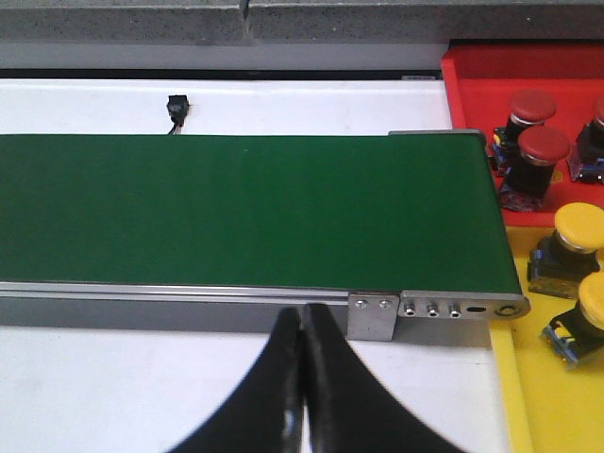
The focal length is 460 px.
- Compute the depth of the point at (315, 380) in camera coordinates. Answer in millimetres.
- The depth is 82 mm.
- Who is nearer to the camera, the red tray at (472, 70) or the point at (370, 330)?
- It's the point at (370, 330).
- Judging from the image, how far is the red tray at (472, 70) from the point at (252, 318), in millimetres?
- Around 373 mm.
- What is the Euclidean distance between the point at (519, 314) and the point at (315, 380), in millimetres?
- That's roughly 254 mm.
- Compare the depth of the point at (519, 314) and the point at (276, 104); which is closer to the camera?
- That's the point at (519, 314).
- i need the depth for the point at (252, 318)
Answer in millimetres.
- 341 mm.
- How far from the camera would you say the point at (525, 137) is, in millimetres?
- That's 364 mm.
- distance camera the point at (436, 124)
Answer in millimetres.
- Somewhere near 493 mm.
